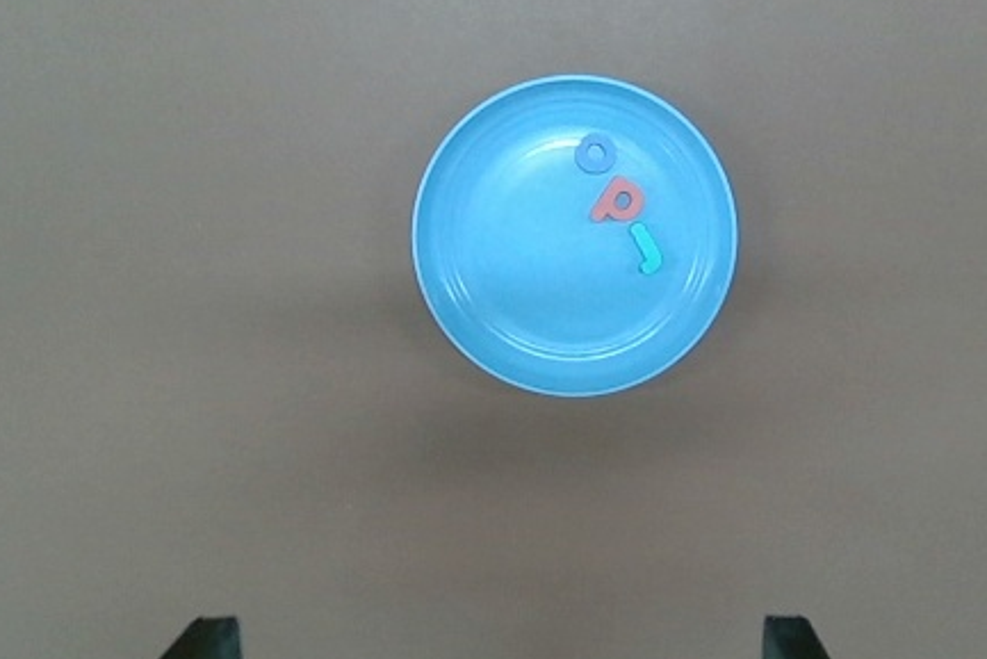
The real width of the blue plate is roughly 20 centimeters.
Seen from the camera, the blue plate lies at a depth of 55 centimeters.
